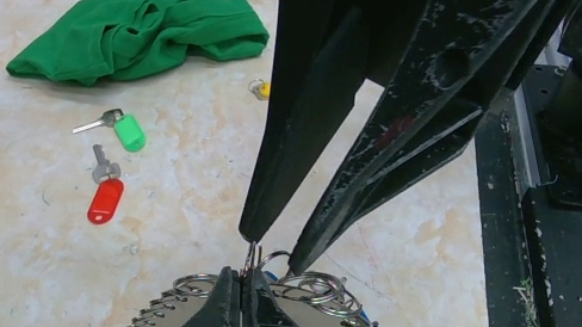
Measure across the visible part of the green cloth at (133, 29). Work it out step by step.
Physical size ≈ 25.7 cm
Edges: (23, 51), (250, 7)
Size in the image = √((250 − 23)² + (51 − 7)²) = 231 px
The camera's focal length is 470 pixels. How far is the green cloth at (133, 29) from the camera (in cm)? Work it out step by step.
Depth = focal length × physical size / size in the image = 470 × 25.7 / 231 = 52.3 cm
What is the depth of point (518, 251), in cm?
37.5
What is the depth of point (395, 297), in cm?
33.4
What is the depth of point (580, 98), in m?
0.380
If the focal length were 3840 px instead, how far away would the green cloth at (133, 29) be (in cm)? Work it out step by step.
Depth = focal length × physical size / size in the image = 3840 × 25.7 / 231 = 427.2 cm
